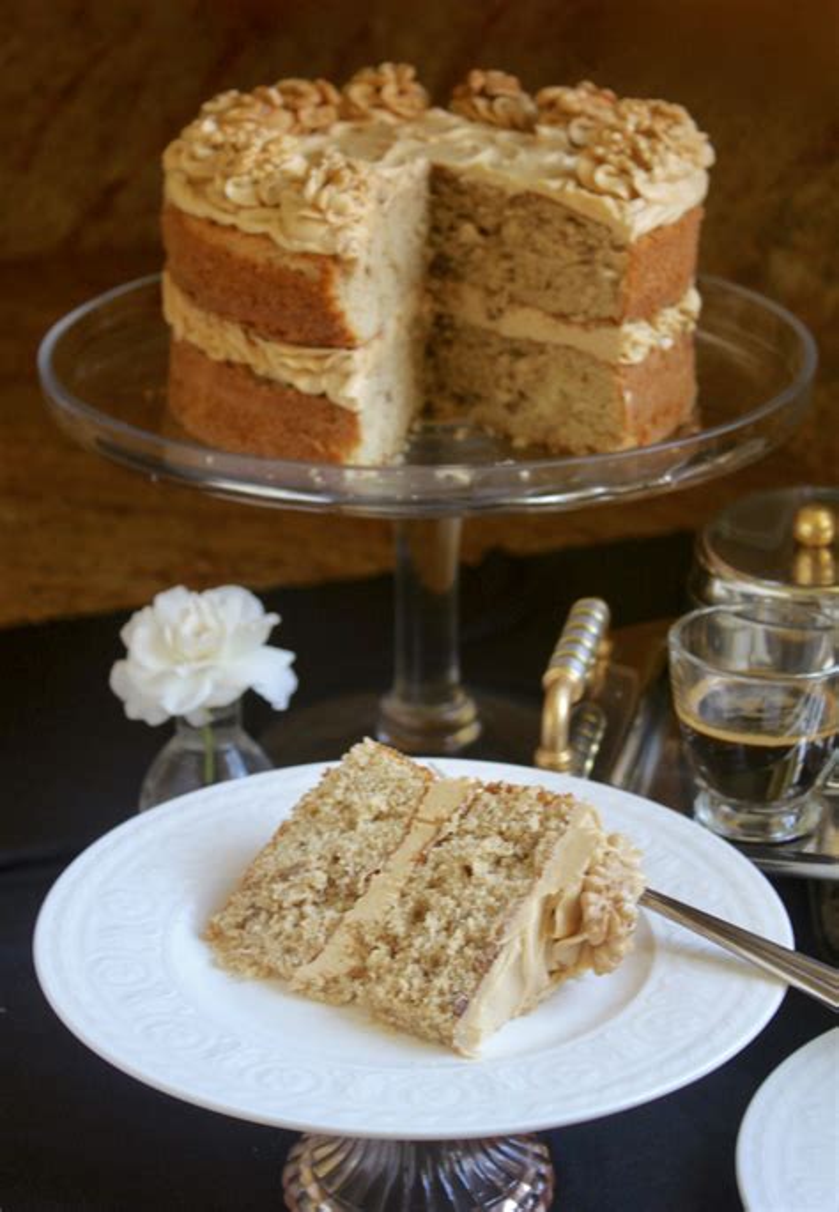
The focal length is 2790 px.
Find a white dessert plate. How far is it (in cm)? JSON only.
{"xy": [349, 1057], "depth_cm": 76.5}
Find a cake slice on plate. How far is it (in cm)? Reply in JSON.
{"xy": [431, 897], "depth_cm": 80.6}
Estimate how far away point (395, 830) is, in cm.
83.2
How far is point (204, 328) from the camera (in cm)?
99.2
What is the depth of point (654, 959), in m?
0.80
